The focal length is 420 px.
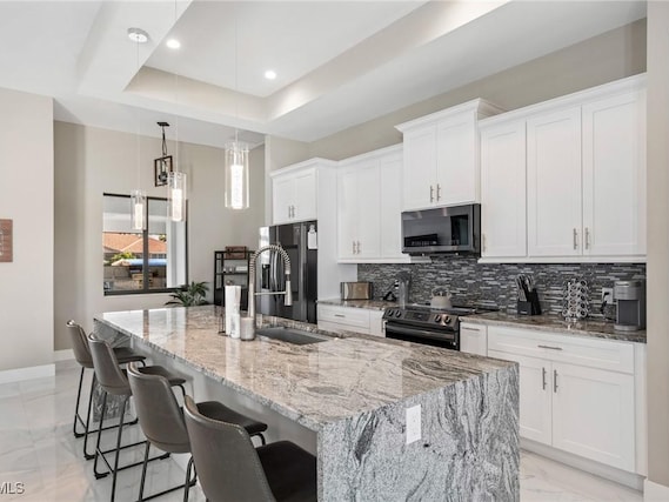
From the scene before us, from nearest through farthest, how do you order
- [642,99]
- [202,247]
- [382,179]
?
[642,99], [382,179], [202,247]

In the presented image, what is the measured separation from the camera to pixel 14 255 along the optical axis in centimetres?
468

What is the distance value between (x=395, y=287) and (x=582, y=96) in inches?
97.5

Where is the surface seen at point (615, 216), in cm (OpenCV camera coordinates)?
(183, -22, 284)

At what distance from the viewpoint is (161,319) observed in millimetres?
3104

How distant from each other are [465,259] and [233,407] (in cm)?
262

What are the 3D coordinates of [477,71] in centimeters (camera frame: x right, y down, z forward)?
(125, -157, 376)

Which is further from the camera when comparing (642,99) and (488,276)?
(488,276)

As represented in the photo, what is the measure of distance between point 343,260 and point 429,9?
8.77 feet

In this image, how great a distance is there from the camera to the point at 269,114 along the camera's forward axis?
5033 mm

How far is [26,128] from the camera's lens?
15.6ft

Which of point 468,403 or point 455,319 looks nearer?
point 468,403

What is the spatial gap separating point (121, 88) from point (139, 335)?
2.77m

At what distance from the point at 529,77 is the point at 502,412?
2994 millimetres

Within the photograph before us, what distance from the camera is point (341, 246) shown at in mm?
5003

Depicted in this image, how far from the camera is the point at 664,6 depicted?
7.85 feet

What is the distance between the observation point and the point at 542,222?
3.21m

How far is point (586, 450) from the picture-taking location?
2700mm

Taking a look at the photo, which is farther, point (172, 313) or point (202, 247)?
point (202, 247)

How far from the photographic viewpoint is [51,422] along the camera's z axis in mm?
3533

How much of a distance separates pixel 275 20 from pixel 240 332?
2.56 meters

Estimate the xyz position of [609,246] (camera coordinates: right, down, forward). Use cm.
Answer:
(180, -3, 286)

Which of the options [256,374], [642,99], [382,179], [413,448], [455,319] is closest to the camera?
[413,448]
